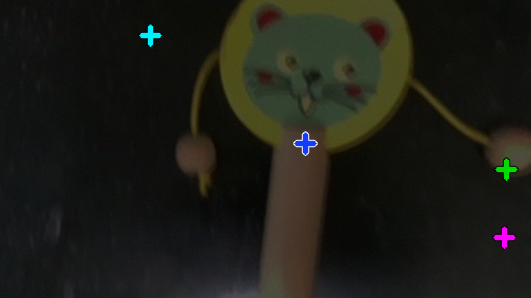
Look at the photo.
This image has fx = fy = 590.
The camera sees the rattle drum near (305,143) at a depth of 163 millimetres.
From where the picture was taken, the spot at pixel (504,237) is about 174 millimetres away.
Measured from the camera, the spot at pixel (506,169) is 167 millimetres away.
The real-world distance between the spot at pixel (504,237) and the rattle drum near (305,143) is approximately 61 millimetres.
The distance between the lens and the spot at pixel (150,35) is 178 millimetres.
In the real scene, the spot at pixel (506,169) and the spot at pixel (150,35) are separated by 104 millimetres, point to point.
